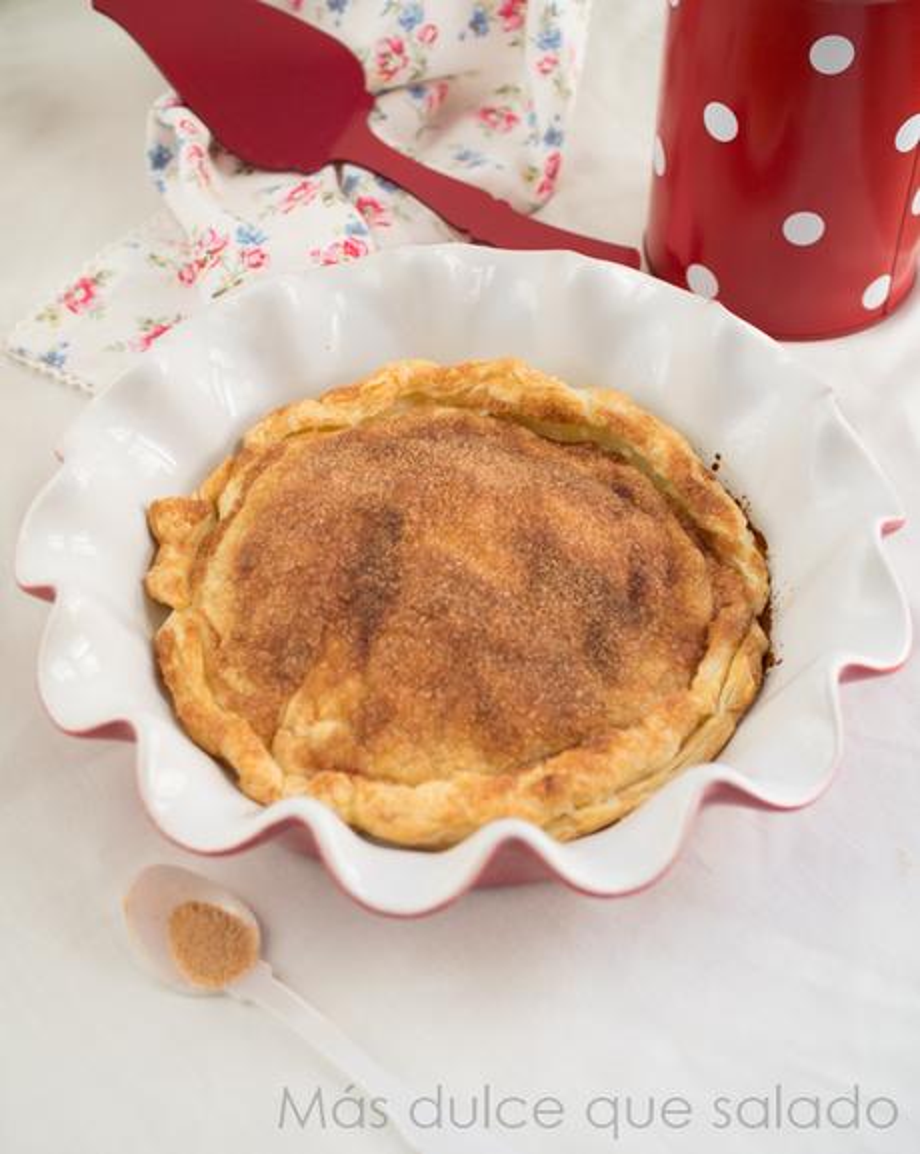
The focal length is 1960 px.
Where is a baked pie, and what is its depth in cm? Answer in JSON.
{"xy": [459, 607], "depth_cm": 59.9}
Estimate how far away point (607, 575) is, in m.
0.617
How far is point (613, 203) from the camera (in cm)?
81.2
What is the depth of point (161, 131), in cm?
80.0
